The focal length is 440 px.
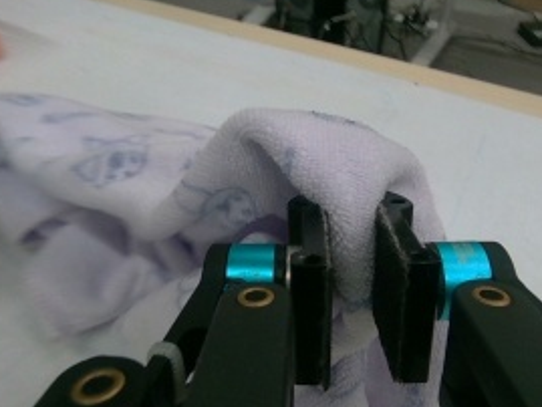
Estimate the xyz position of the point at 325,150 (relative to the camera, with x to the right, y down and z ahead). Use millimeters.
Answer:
(13, -13, 106)

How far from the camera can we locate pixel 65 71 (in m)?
0.415

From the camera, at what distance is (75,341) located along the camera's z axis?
21.4 centimetres

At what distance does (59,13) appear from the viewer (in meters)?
0.512

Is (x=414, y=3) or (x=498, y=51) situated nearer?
(x=498, y=51)

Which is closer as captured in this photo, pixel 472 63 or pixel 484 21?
pixel 472 63

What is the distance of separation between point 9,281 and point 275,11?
1650 mm

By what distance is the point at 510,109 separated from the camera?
1.133ft

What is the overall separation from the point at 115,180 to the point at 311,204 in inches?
4.70

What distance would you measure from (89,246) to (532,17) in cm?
237.1

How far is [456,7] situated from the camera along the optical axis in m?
2.103

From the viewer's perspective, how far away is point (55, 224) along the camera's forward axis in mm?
225

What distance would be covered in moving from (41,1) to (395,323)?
0.608m

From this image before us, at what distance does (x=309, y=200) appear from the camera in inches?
4.09

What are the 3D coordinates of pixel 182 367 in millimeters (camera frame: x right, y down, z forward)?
(-13, 24, 64)

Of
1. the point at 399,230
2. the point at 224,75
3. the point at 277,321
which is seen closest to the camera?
the point at 277,321

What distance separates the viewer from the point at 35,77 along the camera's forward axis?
16.05 inches

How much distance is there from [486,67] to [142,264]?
1.827 meters

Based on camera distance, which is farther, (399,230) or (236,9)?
(236,9)

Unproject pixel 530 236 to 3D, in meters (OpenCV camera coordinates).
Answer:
(0.155, 0.020, 0.250)

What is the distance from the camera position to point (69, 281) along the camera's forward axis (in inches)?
8.50

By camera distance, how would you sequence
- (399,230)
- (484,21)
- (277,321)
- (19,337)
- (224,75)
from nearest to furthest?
(277,321), (399,230), (19,337), (224,75), (484,21)

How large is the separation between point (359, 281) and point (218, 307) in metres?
0.044
